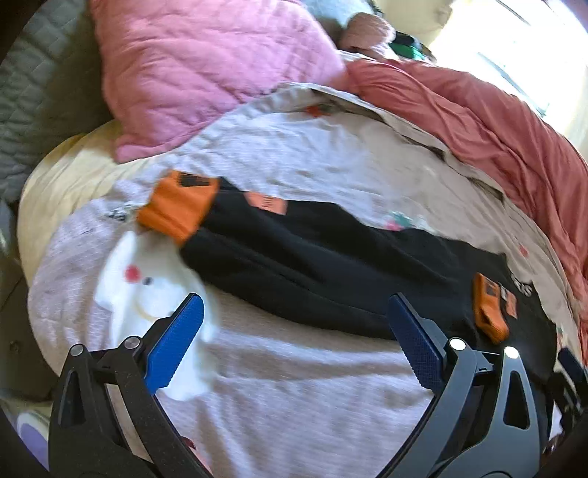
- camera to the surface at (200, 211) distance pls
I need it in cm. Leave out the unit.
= 16.8
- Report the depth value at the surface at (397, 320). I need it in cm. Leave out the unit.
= 9.5
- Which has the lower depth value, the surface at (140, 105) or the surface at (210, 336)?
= surface at (210, 336)
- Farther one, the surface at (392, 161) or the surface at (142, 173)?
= surface at (392, 161)
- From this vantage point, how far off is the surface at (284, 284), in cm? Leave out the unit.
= 16.1
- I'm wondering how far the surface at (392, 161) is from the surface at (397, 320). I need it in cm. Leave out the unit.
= 34.6
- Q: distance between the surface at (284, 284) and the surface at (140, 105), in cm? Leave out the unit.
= 31.2
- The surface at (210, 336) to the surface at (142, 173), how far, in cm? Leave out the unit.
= 19.6
